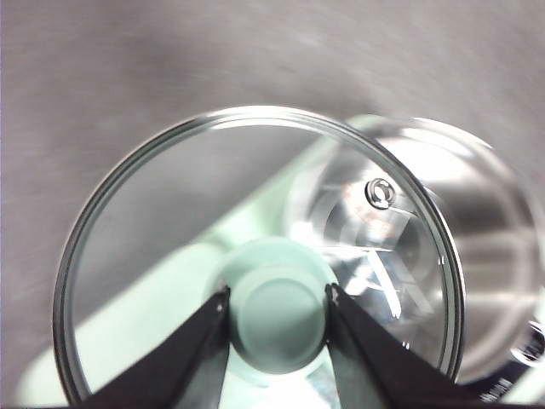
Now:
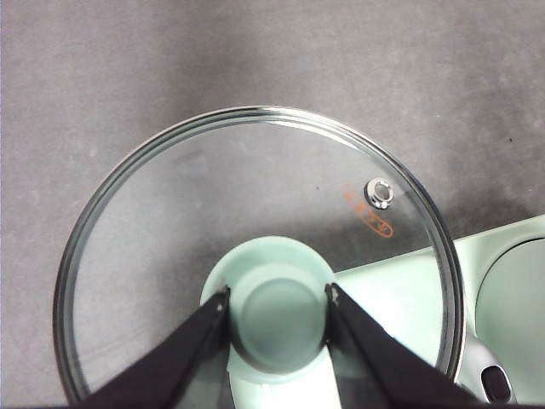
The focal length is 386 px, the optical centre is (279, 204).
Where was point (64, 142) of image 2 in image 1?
out of view
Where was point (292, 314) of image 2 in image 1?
moved
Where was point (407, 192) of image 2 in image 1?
moved
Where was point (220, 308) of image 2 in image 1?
on the gripper
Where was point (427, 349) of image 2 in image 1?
hidden
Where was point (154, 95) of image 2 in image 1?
out of view
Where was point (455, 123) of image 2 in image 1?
[227, 78]
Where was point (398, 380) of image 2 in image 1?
on the gripper
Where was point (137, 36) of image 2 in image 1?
out of view
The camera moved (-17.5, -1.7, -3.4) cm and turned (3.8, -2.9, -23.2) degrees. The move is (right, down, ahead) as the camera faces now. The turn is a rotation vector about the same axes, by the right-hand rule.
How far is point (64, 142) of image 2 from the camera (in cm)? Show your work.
Match in image 1: out of view, so can't triangulate
Estimated depth: about 37.5 cm
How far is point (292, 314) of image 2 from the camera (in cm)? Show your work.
Match in image 1: it moved, so can't triangulate
Estimated depth: about 10.6 cm
